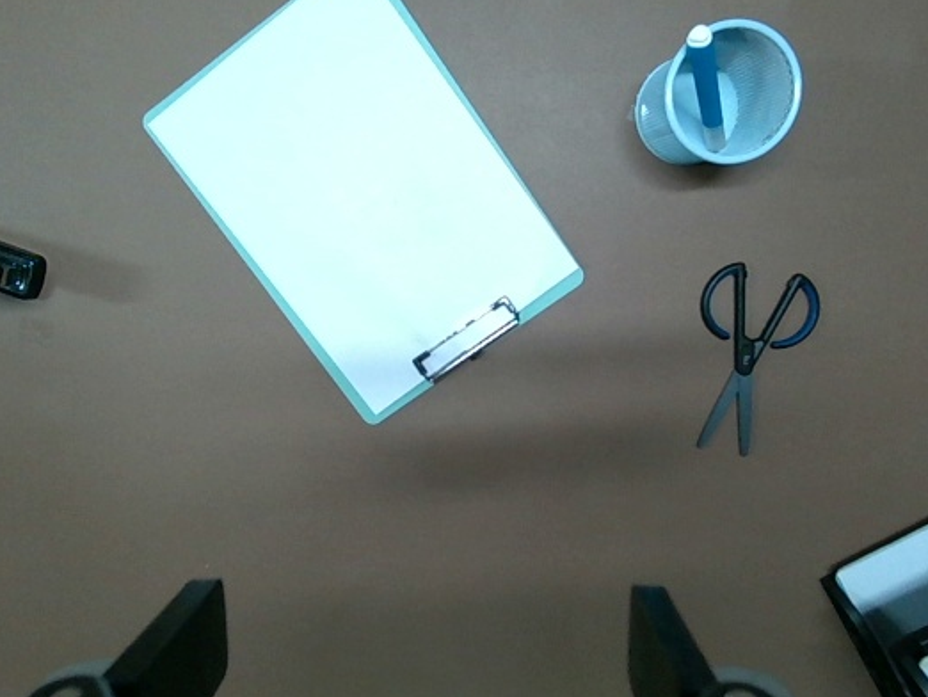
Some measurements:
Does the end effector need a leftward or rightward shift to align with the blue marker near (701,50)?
Right
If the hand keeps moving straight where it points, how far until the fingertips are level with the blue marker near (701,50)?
11.4 inches
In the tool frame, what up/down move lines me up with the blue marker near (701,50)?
8.5 inches up
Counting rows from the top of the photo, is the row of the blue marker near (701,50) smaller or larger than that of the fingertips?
Smaller
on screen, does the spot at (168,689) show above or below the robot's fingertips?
Below
